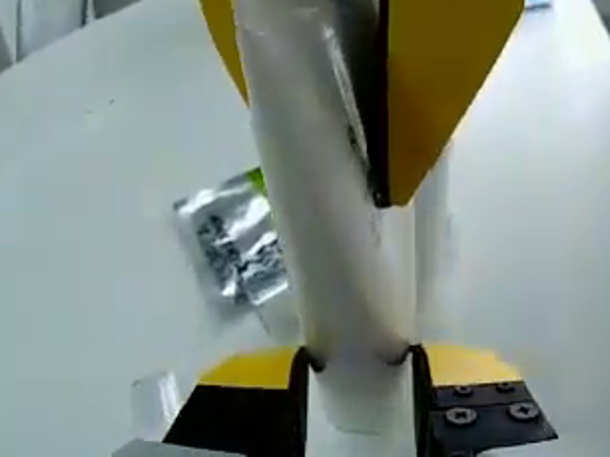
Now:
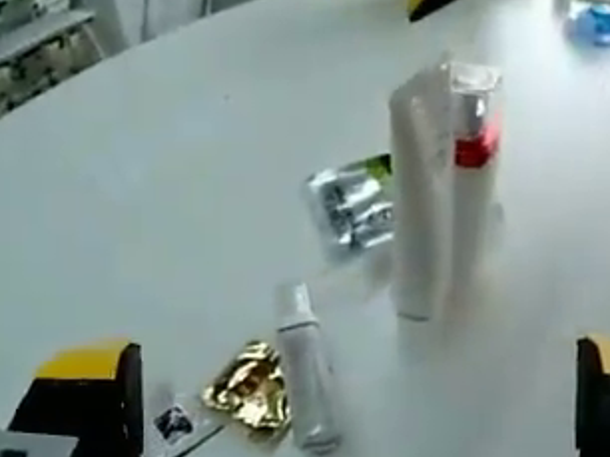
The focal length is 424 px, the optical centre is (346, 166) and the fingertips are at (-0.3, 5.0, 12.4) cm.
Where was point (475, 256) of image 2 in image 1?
[428, 288]
